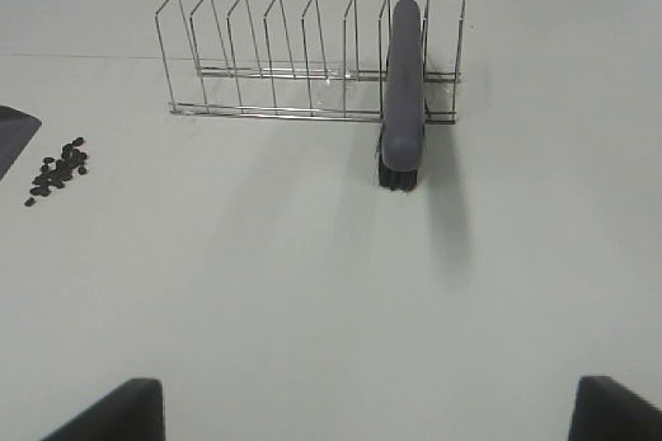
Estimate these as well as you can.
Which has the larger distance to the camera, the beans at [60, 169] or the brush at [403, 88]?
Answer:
the beans
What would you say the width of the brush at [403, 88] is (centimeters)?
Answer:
roughly 3.1 centimeters
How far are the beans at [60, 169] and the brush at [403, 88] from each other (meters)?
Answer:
roughly 0.332 meters
